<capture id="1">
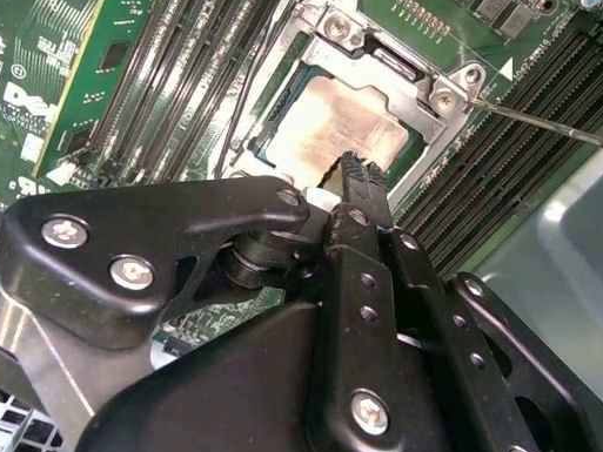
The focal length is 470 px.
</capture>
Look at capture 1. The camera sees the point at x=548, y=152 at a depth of 179 millimetres.
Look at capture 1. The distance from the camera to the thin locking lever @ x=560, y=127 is 121 millimetres.
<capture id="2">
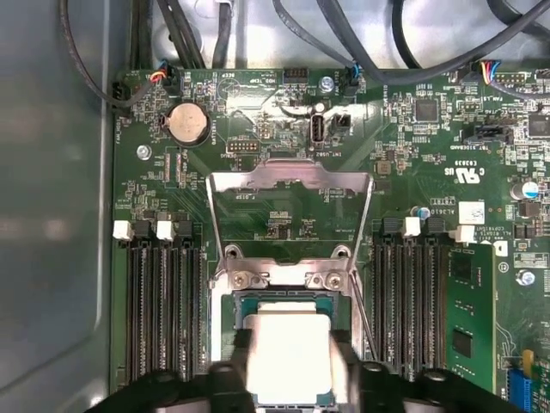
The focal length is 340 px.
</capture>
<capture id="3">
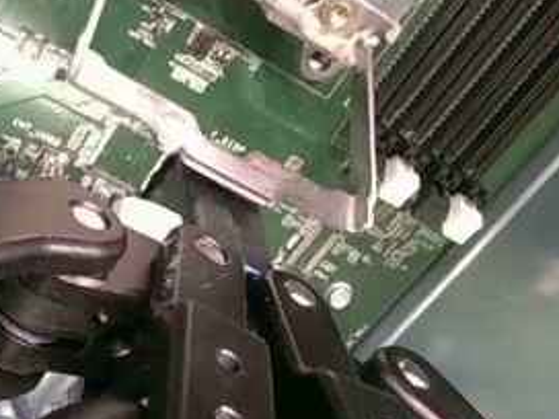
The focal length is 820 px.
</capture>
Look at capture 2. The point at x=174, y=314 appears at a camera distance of 171 millimetres.
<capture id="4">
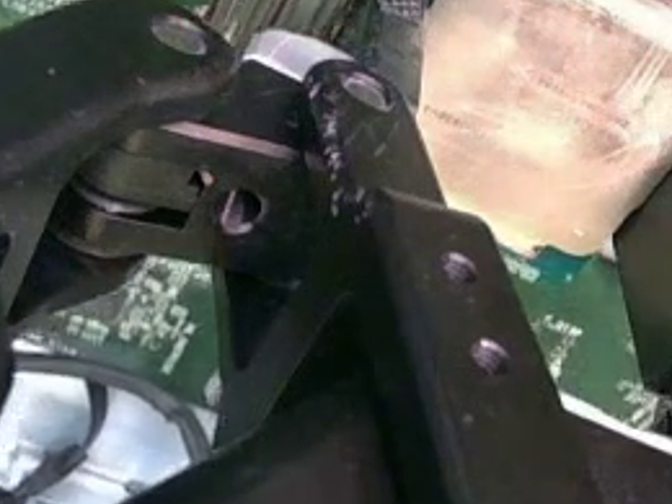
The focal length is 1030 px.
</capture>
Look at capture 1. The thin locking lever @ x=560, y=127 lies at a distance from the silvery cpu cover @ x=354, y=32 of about 72 millimetres.
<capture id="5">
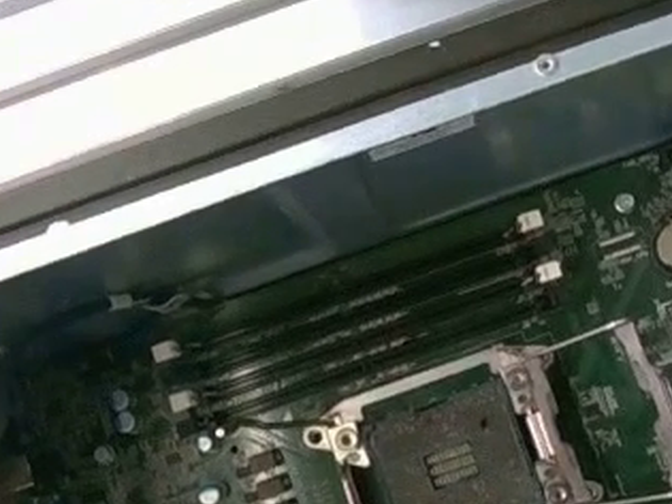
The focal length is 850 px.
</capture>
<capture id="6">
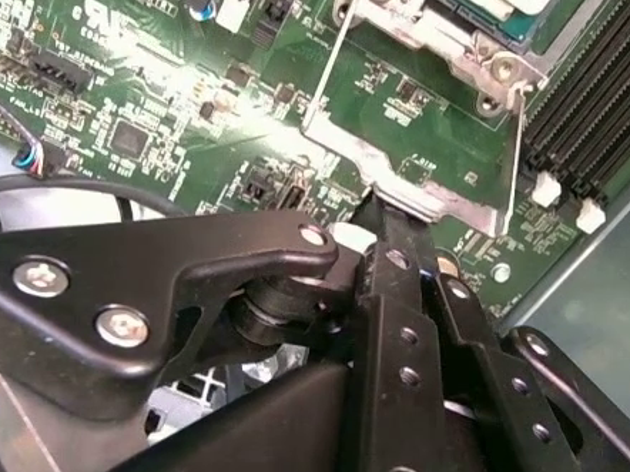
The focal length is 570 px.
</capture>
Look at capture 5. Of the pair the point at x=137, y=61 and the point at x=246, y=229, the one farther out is the point at x=137, y=61.
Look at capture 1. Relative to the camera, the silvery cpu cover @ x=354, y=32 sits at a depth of 153 millimetres.
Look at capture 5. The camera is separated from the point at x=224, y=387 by 337 millimetres.
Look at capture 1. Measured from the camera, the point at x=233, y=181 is 109 millimetres away.
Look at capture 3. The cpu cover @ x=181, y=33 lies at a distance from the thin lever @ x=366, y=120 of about 48 millimetres.
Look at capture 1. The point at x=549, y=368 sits 99 millimetres from the camera.
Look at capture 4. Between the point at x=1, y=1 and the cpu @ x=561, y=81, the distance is 110 millimetres.
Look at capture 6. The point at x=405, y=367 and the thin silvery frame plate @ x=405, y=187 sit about 89 millimetres from each other.
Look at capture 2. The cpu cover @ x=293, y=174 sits 173 millimetres from the camera.
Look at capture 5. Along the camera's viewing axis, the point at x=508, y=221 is 329 millimetres out.
